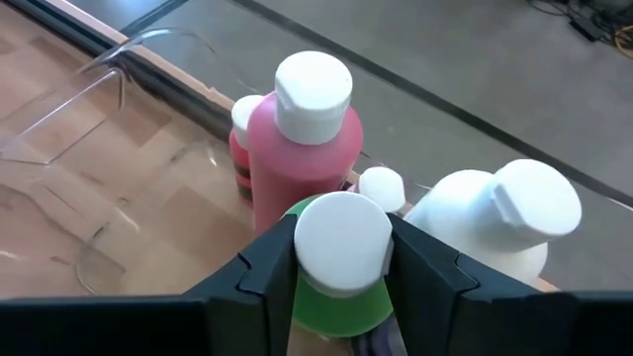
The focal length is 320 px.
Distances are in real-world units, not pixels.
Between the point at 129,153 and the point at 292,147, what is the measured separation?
208mm

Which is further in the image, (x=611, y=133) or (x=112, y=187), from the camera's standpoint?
(x=611, y=133)

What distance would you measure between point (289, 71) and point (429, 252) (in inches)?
2.87

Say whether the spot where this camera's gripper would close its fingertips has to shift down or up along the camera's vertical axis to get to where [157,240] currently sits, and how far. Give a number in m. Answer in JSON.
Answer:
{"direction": "down", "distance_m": 0.031}

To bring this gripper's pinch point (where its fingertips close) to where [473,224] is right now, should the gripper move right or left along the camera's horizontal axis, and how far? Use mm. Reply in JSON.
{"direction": "right", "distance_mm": 45}

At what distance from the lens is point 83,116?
0.928 ft

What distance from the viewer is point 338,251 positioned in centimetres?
8.6

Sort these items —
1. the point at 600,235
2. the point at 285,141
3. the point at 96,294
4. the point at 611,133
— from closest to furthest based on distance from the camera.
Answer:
the point at 285,141 → the point at 96,294 → the point at 600,235 → the point at 611,133

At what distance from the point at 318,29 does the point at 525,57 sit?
1.160m

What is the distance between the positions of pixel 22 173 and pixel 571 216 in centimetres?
34.7

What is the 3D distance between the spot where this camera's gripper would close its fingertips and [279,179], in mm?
38

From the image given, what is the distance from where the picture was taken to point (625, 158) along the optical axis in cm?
149.7

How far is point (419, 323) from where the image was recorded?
79 millimetres

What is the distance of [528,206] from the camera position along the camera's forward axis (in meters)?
0.099

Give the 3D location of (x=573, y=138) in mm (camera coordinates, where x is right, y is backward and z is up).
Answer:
(1232, -1517, 171)

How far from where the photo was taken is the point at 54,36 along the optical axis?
322 mm

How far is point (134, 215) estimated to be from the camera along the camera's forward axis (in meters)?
0.248

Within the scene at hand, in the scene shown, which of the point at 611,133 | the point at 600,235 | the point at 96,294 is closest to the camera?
the point at 96,294

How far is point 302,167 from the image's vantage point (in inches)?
4.94

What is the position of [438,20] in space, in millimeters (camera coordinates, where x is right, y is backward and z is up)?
(710, -1834, 888)

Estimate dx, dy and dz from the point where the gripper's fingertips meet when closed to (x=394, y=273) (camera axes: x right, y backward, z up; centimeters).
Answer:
(1.3, 1.4, -1.1)

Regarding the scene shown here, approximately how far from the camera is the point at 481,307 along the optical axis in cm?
5.6

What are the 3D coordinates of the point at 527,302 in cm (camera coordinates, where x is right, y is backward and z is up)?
(3.1, -4.6, -1.9)

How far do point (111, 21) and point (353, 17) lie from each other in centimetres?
120.9

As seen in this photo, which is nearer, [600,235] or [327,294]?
[327,294]

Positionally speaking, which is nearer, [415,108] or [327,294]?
[327,294]

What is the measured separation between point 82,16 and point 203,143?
0.196m
